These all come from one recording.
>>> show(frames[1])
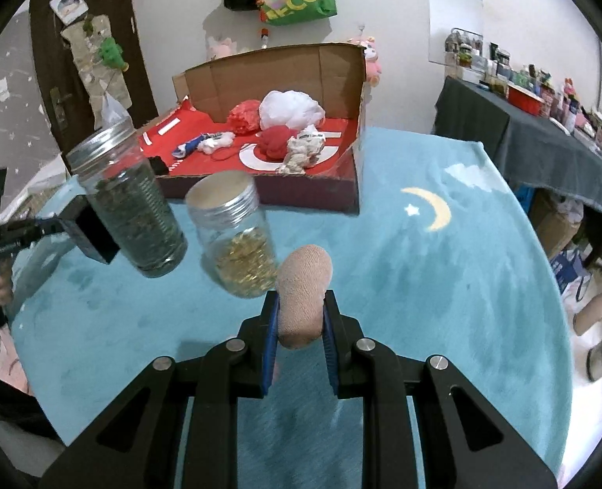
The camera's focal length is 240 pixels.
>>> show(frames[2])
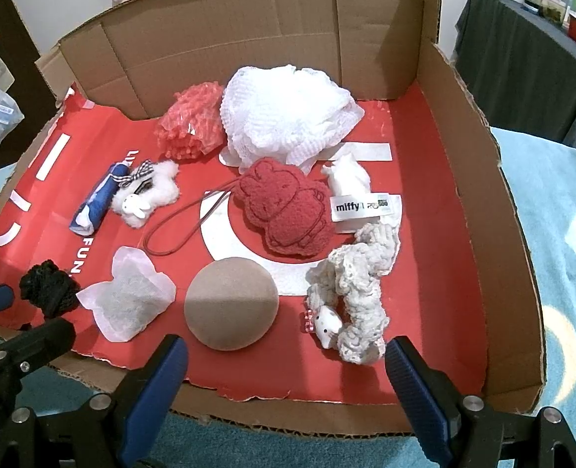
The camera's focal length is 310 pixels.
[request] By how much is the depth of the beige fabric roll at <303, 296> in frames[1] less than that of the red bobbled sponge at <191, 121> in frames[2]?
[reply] 103 mm
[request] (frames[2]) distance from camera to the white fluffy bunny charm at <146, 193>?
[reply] 206 mm
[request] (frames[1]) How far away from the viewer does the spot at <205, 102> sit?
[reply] 405 mm
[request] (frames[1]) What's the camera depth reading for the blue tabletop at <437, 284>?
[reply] 154 mm
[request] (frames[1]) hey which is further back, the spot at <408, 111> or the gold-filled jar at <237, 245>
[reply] The spot at <408, 111>
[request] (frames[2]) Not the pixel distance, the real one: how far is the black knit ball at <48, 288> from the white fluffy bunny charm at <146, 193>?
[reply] 100 mm
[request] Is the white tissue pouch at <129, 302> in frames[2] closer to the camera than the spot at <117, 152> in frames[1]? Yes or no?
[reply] No
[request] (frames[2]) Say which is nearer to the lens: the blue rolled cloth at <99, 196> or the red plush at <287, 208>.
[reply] The red plush
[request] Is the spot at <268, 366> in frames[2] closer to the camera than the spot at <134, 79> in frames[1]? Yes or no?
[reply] Yes
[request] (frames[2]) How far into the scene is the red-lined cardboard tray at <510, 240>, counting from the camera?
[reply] 99 mm
